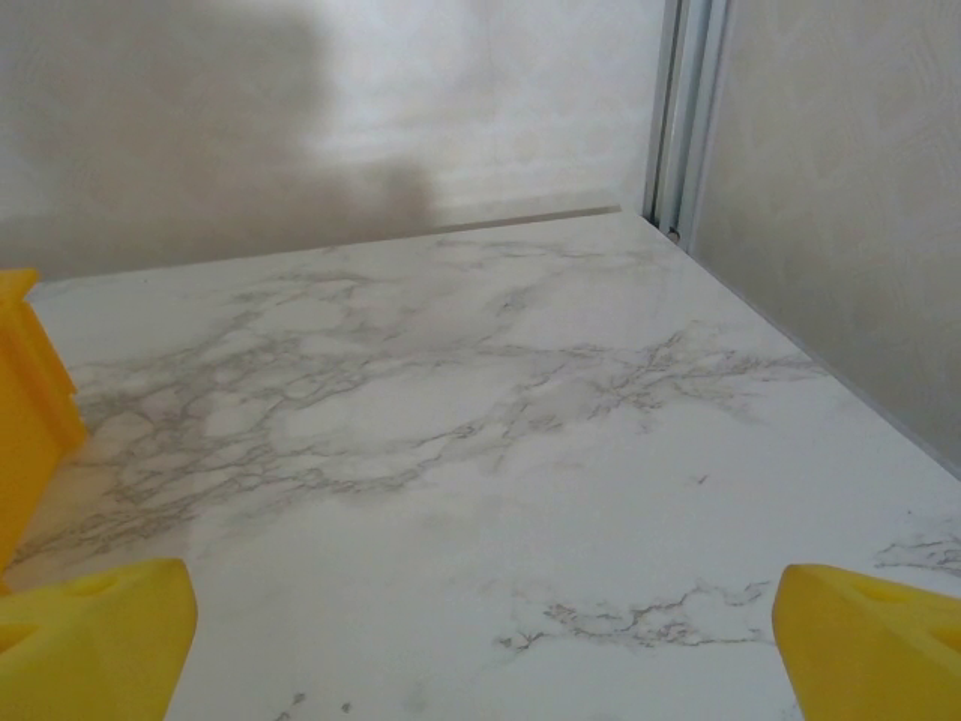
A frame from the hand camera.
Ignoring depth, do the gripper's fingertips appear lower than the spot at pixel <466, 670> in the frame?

no

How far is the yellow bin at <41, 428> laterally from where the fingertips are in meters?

left: 0.196

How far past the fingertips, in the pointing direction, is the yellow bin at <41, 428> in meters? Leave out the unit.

0.152

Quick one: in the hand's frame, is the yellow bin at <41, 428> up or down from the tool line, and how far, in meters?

down: 0.062

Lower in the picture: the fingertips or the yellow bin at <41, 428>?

the fingertips

